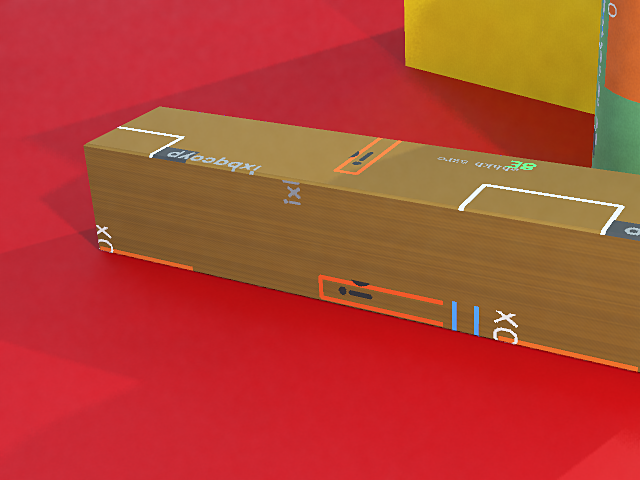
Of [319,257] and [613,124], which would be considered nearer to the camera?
[319,257]

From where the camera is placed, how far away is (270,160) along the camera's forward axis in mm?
328

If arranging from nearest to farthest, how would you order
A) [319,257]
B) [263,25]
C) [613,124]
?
1. [319,257]
2. [613,124]
3. [263,25]

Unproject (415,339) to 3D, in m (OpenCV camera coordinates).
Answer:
(0.027, 0.028, 0.305)

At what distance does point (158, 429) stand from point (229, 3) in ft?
1.520

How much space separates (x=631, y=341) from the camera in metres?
0.280

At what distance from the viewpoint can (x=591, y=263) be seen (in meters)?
0.277

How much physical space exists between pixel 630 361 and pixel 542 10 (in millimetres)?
229

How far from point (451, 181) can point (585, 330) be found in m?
0.056

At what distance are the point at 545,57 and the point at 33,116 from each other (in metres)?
0.237

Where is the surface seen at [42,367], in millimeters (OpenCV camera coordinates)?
(-78, 36, 302)

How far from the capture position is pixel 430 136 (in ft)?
1.482

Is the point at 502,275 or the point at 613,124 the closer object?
the point at 502,275

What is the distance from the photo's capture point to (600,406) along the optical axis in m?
0.271

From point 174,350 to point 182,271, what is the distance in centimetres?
4.9

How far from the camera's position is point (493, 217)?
28.6 centimetres

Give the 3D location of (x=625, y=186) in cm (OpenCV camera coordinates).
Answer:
(8.4, -1.5, 29.6)

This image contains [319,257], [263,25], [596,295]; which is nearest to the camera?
[596,295]

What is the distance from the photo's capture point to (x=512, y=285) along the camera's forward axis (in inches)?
11.46

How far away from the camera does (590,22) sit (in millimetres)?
452

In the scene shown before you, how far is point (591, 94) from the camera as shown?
18.24 inches

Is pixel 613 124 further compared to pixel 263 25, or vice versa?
pixel 263 25
